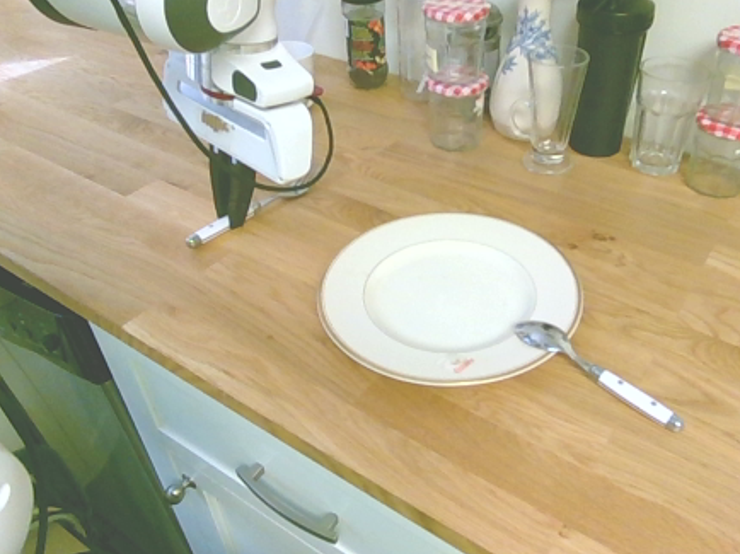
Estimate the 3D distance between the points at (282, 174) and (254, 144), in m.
0.044
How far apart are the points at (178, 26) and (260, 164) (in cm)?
17.5
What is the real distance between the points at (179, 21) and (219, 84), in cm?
11.7
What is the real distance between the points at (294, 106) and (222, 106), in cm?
8.4
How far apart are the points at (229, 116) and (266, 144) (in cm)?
6.0
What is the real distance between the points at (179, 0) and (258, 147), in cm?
17.7
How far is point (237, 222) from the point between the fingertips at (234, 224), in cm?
1.5
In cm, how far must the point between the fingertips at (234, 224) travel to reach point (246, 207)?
3.1
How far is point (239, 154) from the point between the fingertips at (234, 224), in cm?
11.4
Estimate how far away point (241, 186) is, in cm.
72.1
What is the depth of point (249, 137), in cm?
66.0
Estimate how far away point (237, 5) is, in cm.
54.6
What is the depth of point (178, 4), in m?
0.502
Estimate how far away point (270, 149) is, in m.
0.646
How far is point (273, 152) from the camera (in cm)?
64.0
